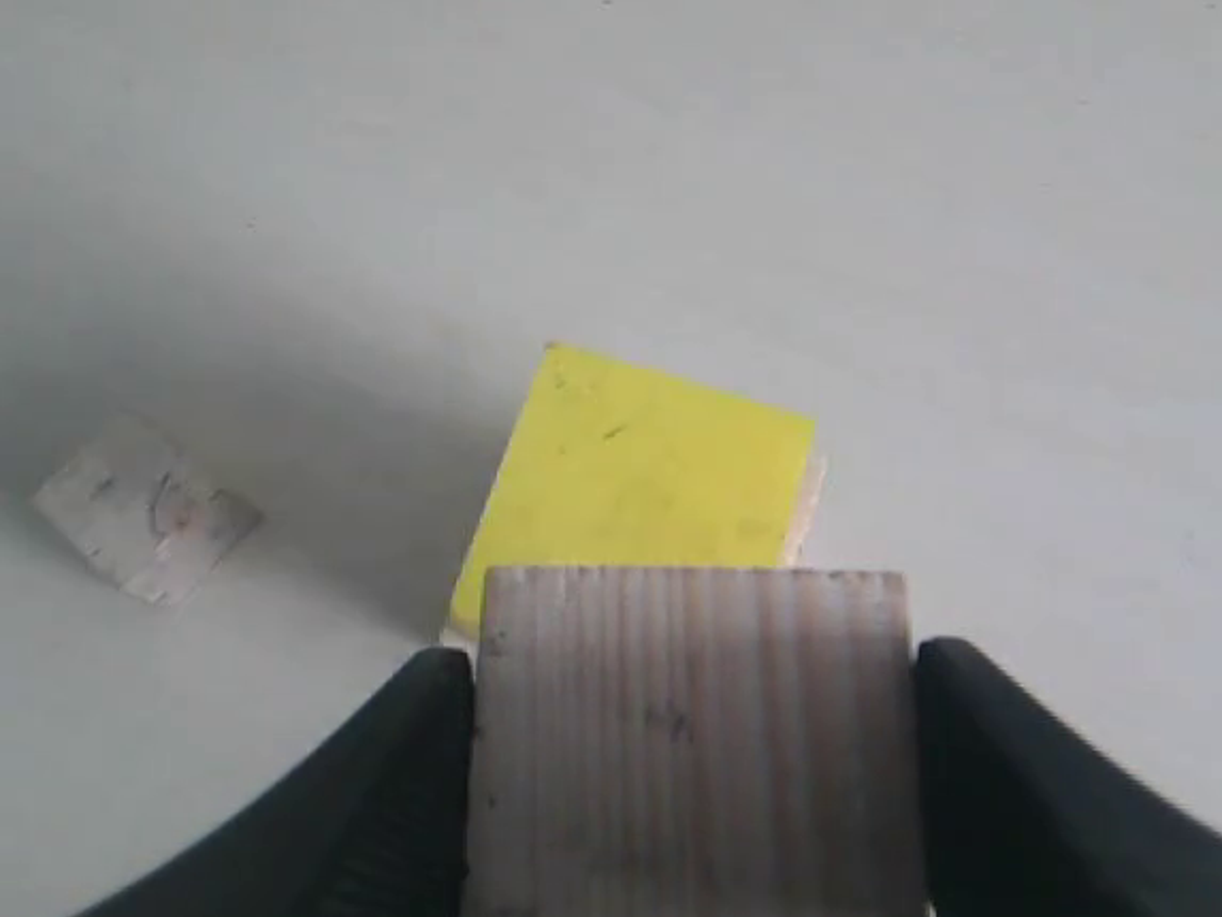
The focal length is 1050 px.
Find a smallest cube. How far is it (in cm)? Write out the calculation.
Position in the image: (154, 525)
Edge pixels: (82, 448), (207, 570)
Size in the image = √((207 - 82)² + (570 - 448)²) = 175 px
Real size ≈ 5.2 cm
Depth = focal length · real size / size in the image = 1050 · 5.2 / 175 = 31.2 cm
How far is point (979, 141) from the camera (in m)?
0.410
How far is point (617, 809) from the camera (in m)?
0.083
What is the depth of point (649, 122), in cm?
40.5
